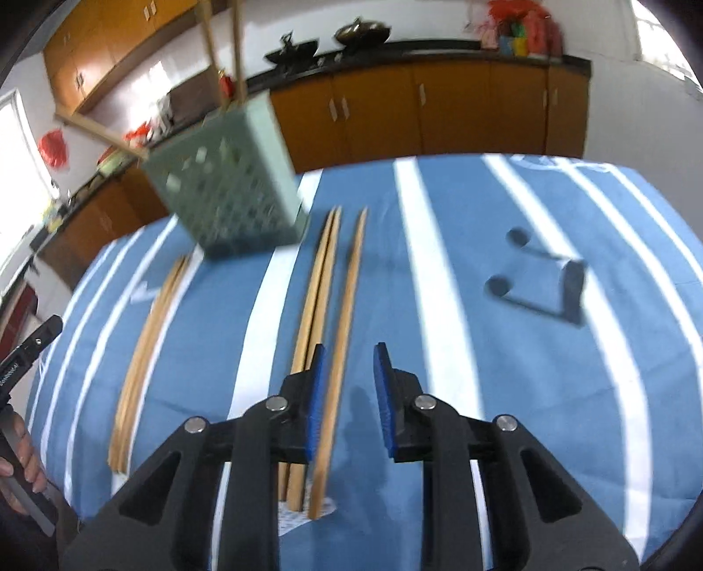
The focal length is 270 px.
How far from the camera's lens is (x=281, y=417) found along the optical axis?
7.3 cm

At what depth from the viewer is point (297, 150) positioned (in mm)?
1255

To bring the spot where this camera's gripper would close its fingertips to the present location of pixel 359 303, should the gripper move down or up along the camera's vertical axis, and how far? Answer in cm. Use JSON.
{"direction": "up", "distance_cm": 2.4}

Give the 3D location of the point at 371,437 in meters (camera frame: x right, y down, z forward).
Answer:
(0.011, 0.084, 0.133)

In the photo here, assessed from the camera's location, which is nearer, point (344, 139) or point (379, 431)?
point (379, 431)

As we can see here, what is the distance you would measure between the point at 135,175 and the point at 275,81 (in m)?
1.06

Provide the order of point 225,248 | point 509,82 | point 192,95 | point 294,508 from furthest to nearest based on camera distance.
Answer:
point 192,95, point 509,82, point 225,248, point 294,508

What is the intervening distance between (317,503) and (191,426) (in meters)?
0.09

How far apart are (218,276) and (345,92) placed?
1.19 meters

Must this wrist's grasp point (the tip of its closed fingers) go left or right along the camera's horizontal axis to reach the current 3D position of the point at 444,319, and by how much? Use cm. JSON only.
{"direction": "right", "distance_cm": 6.2}

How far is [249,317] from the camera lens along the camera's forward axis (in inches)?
8.29

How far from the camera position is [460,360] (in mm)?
151

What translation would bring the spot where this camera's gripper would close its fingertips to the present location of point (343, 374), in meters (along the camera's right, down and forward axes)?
(-0.005, 0.018, 0.033)

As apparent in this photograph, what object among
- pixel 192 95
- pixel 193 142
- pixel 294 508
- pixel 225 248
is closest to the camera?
pixel 294 508

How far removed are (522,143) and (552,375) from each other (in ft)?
5.28

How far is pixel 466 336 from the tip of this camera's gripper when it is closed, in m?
0.08

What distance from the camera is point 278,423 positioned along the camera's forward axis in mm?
72

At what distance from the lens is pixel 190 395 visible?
0.17 meters

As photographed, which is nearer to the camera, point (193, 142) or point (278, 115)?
point (193, 142)

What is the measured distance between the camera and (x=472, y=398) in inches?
5.26

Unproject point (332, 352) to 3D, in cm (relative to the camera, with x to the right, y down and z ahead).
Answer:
(-1.1, 4.3, 17.4)

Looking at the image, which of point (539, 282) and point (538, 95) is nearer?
point (539, 282)

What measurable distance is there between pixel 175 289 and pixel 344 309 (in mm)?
209

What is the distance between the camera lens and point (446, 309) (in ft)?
0.58

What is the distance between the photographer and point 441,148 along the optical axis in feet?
4.09

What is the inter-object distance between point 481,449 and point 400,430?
27mm

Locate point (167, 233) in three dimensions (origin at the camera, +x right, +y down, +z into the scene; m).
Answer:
(-0.306, -0.088, 0.372)
